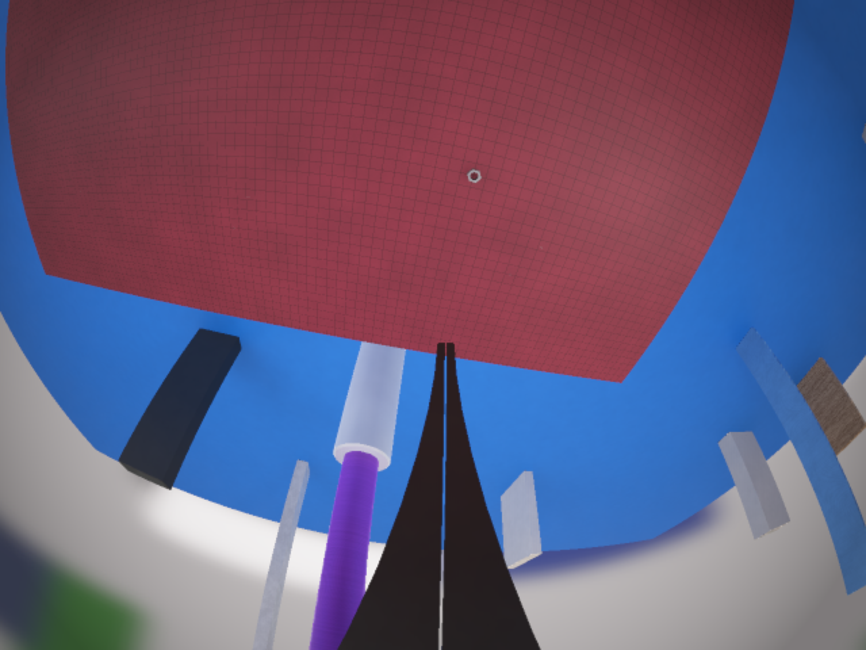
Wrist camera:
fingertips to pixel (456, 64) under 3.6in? No
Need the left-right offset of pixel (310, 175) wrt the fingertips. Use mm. 111mm to the left
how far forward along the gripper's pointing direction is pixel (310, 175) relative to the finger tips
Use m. 0.178m
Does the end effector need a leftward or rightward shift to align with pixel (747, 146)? Right
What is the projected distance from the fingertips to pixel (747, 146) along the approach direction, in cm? 17.4cm
